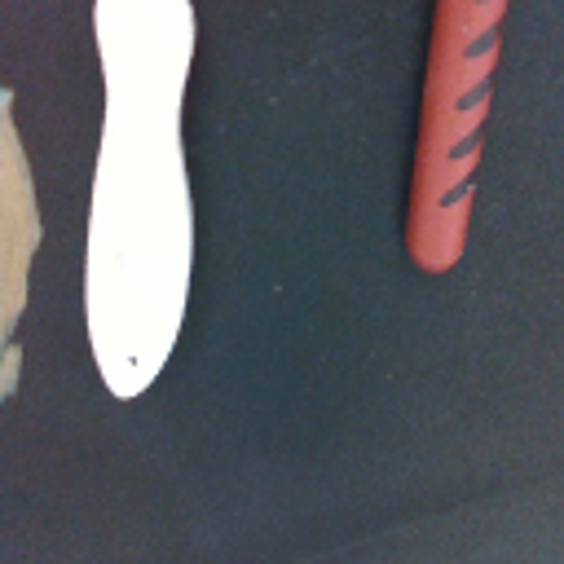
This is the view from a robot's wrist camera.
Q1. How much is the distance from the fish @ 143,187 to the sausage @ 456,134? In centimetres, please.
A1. About 10.7 cm.

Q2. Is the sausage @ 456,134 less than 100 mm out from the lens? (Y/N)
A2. N.

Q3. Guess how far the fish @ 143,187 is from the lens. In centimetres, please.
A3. About 18.4 cm.

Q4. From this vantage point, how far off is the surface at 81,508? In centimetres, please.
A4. About 26.0 cm.

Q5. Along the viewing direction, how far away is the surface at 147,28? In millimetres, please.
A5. About 167 mm.

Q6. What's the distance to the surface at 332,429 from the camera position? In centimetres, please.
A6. About 23.9 cm.

